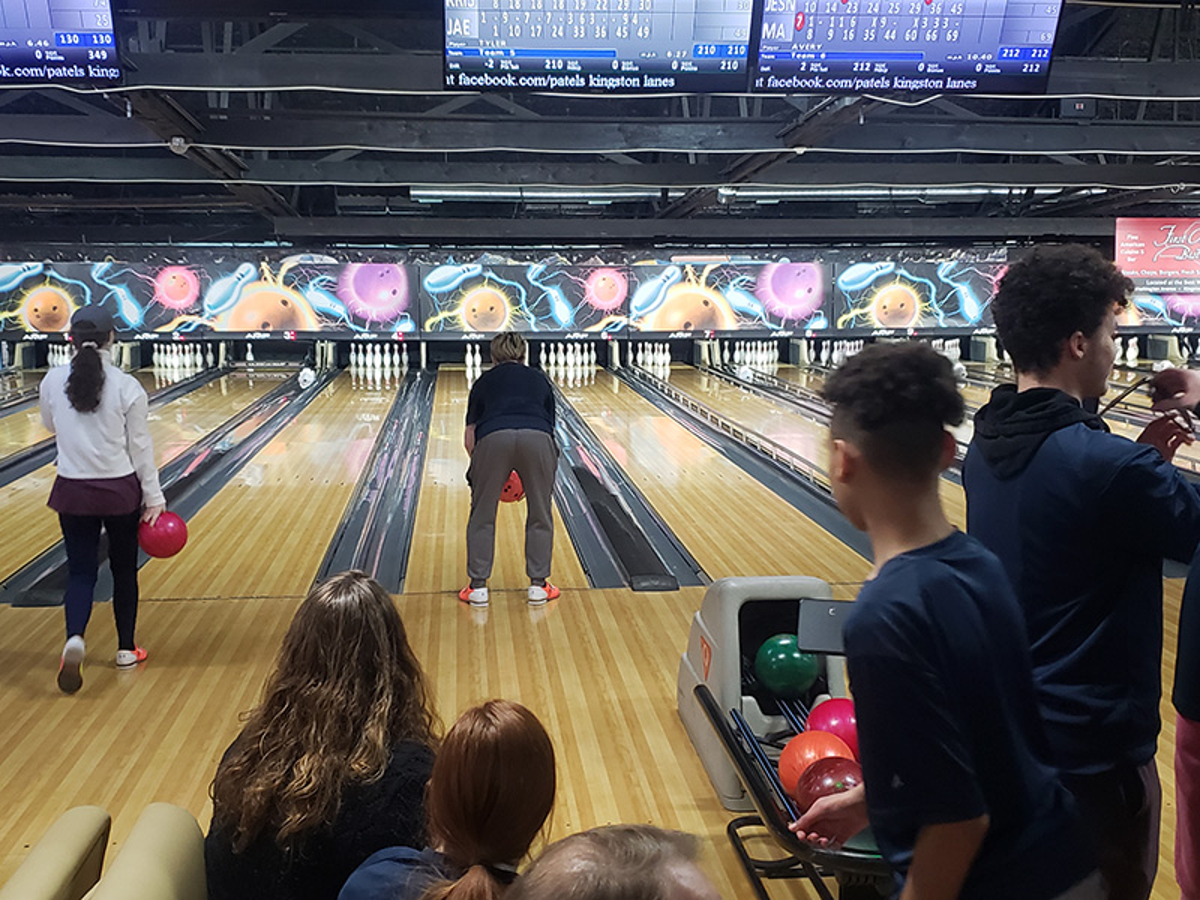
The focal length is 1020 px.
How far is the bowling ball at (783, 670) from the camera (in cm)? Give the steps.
Opposite edges: (754, 666), (820, 666)
Real size ~ 16.1 cm
Size in pixels = 820 - 754 = 66 px
Depth = focal length * real size / size in pixels = 1020 * 16.1 / 66 = 248.8 cm
